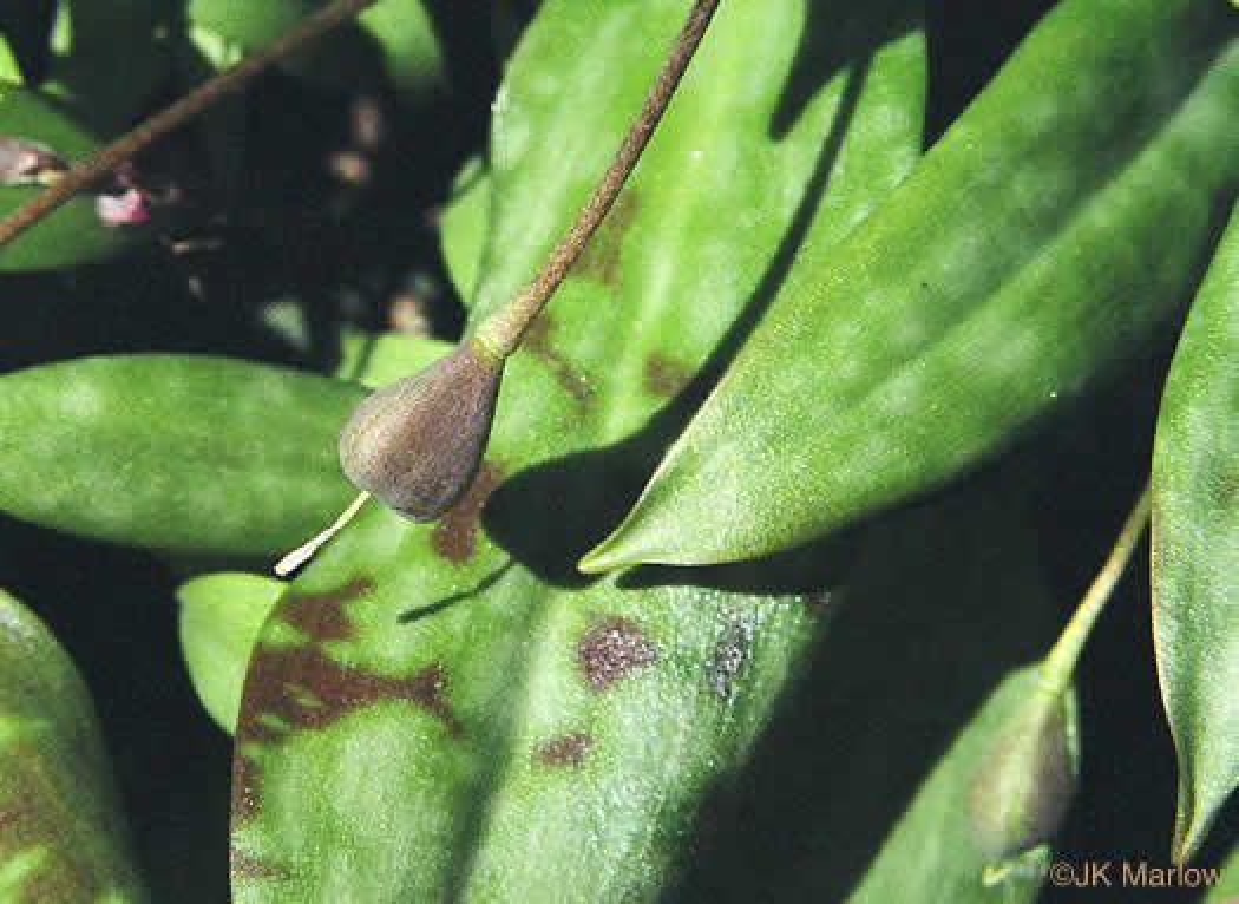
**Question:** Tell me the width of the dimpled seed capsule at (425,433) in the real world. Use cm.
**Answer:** Approx. 0.9 cm

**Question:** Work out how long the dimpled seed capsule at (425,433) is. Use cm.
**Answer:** Approx. 1.2 cm

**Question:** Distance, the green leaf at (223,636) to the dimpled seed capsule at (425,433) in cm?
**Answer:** Approx. 3.8 cm

